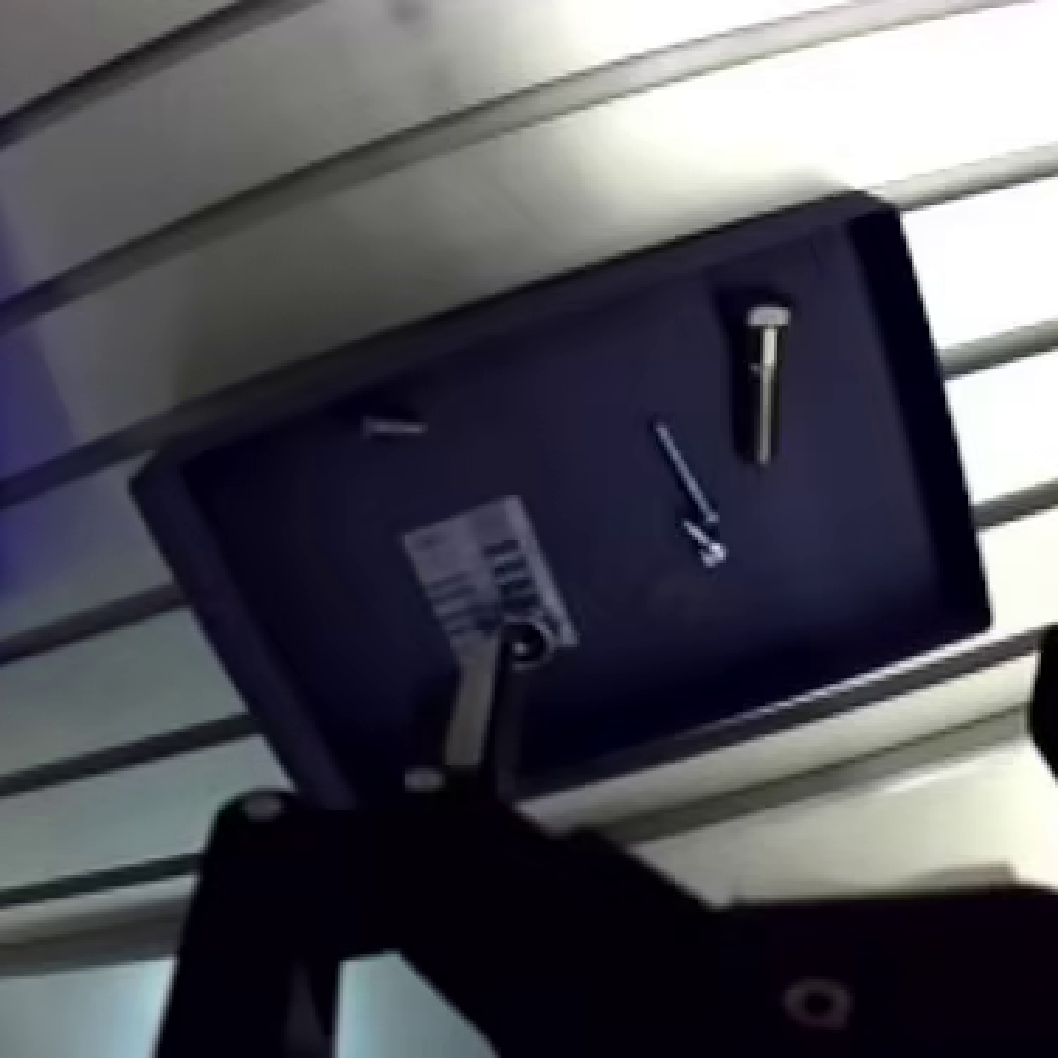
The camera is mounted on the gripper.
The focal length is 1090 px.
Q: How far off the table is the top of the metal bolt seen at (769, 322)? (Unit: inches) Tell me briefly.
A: Its top is 0.9 in up.
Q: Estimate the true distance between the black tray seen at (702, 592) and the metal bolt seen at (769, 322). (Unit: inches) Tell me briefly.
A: I get 3.3 in.
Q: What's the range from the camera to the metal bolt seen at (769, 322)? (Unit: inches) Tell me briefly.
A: Roughly 10.4 in.
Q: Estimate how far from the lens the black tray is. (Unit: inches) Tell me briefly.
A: About 12.3 in.
